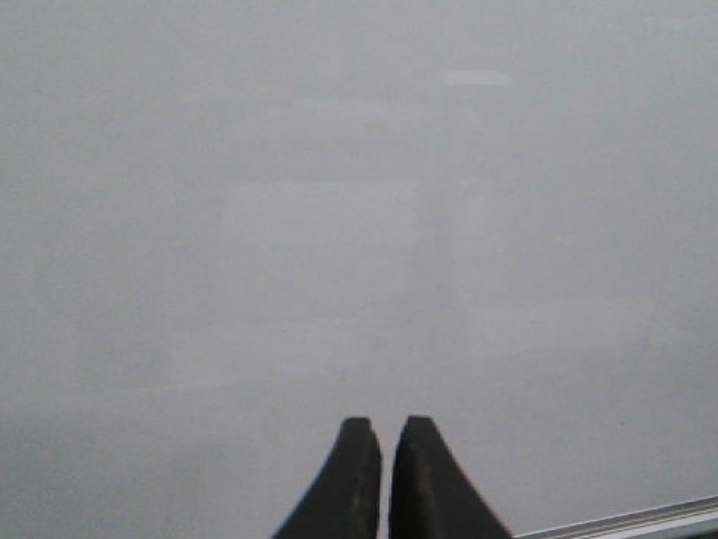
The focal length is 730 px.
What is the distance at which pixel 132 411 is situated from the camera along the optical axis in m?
0.26

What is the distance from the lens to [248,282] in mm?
254

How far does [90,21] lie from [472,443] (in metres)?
0.21

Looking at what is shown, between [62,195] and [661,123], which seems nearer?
[62,195]

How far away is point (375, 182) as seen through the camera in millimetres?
254

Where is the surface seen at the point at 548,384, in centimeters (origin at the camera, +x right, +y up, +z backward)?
(8.1, -4.9, -30.9)

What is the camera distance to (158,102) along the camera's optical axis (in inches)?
8.86

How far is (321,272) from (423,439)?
0.528 feet

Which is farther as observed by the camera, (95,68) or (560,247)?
(560,247)

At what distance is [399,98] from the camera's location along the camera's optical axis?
9.66 inches

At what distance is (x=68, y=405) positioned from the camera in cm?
25.2

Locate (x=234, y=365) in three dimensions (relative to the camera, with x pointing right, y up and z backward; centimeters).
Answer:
(-4.5, -3.4, -26.4)

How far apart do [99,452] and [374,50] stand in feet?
0.55

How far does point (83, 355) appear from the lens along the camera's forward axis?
0.25 m

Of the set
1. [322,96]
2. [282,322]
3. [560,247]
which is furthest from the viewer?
[560,247]

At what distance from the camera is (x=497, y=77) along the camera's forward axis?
25.2 cm

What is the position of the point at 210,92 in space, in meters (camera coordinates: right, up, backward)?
(-0.046, 0.055, -0.228)

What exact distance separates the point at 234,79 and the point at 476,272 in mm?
115

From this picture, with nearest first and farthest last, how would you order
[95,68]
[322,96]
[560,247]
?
[95,68]
[322,96]
[560,247]

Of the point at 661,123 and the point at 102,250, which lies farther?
the point at 661,123

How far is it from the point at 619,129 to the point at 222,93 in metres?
0.15

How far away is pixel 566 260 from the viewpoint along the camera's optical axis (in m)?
0.29

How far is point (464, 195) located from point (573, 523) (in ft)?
0.59
